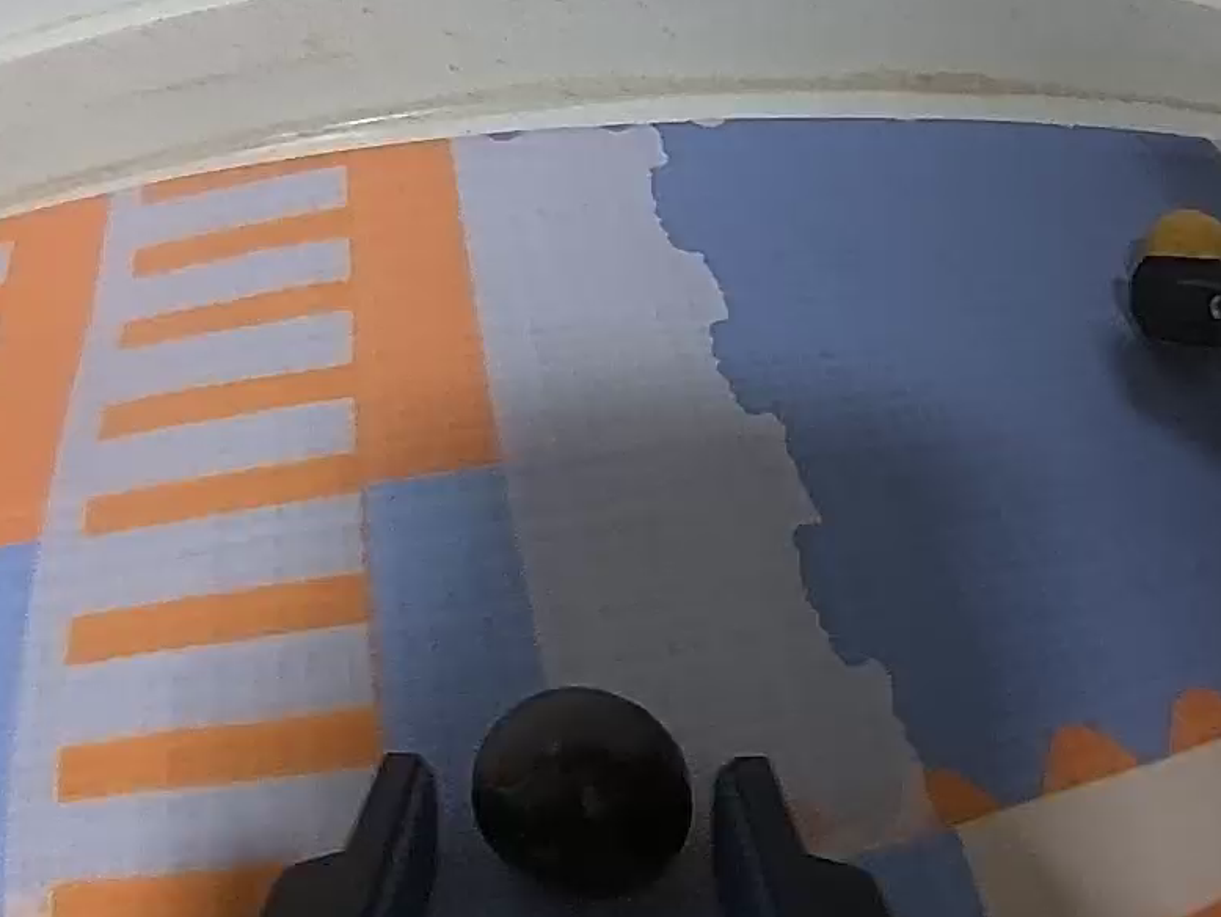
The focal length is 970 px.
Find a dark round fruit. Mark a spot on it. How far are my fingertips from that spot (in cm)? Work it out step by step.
Where the fingertips would meet: pixel (571, 789), depth ≈ 13.1 cm
Dark round fruit: pixel (579, 785), depth ≈ 11.0 cm
Ahead = object depth - fingertip depth = 11.0 - 13.1 = -2.1 cm
Right of the fingertips ≈ 0.1 cm
Down from the fingertips ≈ -0.6 cm
Total distance = √(ahead² + right² + down²) = √((-2.1)² + 0.1² + (-0.6)²) = 2.2 cm
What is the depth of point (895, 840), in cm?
12.6
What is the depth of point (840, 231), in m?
0.209
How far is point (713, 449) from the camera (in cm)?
17.0
